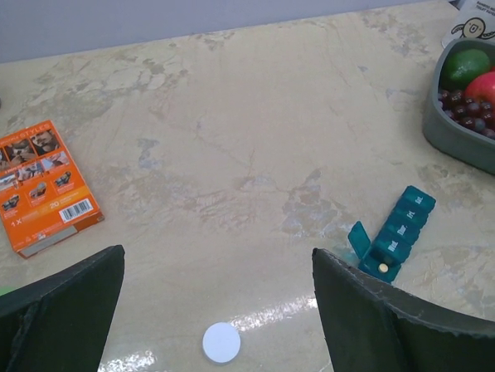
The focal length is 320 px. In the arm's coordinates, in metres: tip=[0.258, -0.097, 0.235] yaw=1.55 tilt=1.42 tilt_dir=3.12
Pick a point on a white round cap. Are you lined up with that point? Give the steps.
White round cap: at (220, 343)
Where the gripper would land, going straight down: (217, 340)
Offset right in the picture ~ 0.004 m
Offset up in the picture ~ -0.003 m
Picture right, in the arm's axes = (cos(yaw), sin(yaw)) = (cos(1.55), sin(1.55)) = (0.021, 1.000)
Picture up, in the arm's axes = (-sin(yaw), cos(yaw)) = (-1.000, 0.021)
Move = offset right * picture right + offset up * picture up = 0.004 * (0.021, 1.000) + (-0.003) * (-1.000, 0.021) = (0.003, 0.004) m
Goal = tip + move = (0.258, -0.097) + (0.003, 0.004) = (0.261, -0.093) m
Distance to move = sqrt(0.003**2 + 0.004**2) = 0.005 m
Lined up (within 0.02 m)? 0.005 < 0.02, so yes
